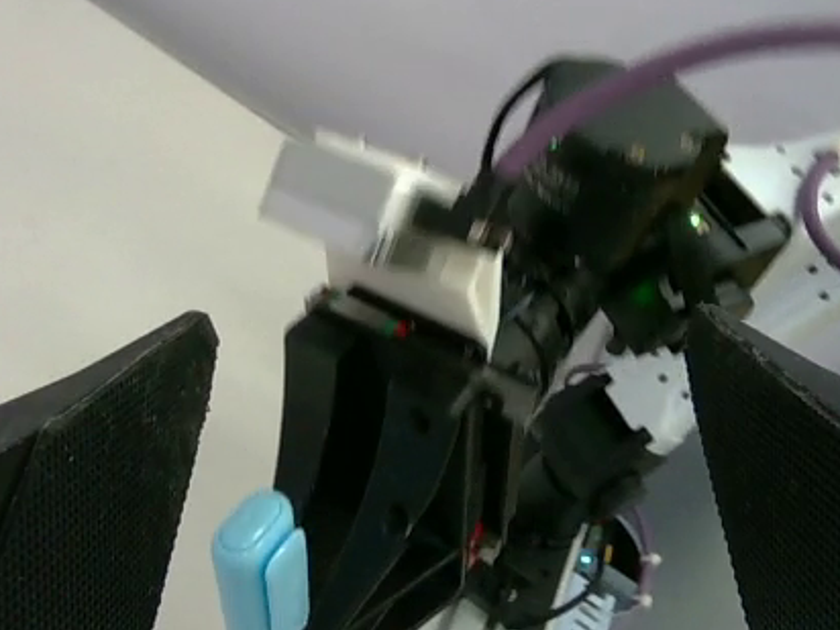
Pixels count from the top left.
**Question:** Report fingertip-to-light blue pen at (259, 547) range.
**Answer:** roughly 8.4 centimeters

